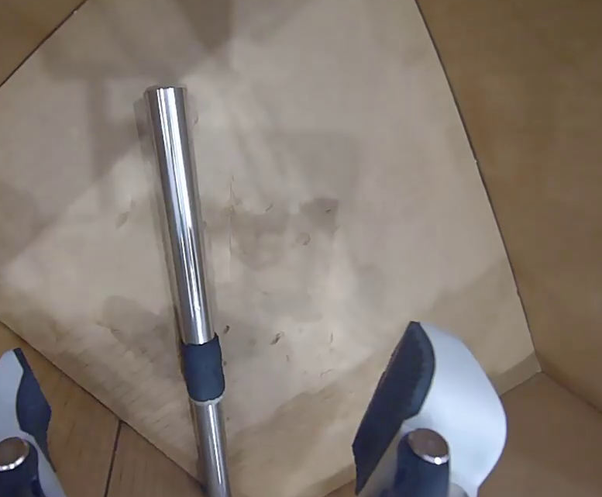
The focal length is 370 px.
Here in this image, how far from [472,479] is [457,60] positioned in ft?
0.551

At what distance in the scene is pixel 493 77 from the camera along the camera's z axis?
17.7 cm

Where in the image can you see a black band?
[203, 371]

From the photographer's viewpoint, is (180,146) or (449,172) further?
(449,172)

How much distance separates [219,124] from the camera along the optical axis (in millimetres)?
172

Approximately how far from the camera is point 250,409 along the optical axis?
0.218 meters

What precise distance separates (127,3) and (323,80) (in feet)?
0.281

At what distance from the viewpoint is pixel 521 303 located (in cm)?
24.8

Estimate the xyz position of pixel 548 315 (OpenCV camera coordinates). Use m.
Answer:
(0.140, 0.040, 0.235)

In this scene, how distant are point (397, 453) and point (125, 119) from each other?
0.160 m

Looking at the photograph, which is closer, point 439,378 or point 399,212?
point 439,378

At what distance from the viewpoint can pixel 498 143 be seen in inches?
7.66

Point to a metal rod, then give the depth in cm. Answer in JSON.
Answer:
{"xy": [186, 236], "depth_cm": 16.5}

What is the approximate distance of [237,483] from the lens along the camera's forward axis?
232 mm

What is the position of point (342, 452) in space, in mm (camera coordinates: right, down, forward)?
(29, 139, 246)

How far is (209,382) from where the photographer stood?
0.612ft

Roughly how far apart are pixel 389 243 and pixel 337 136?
0.203 feet

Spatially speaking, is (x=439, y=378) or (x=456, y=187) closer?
(x=439, y=378)

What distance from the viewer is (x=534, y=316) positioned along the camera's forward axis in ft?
0.806
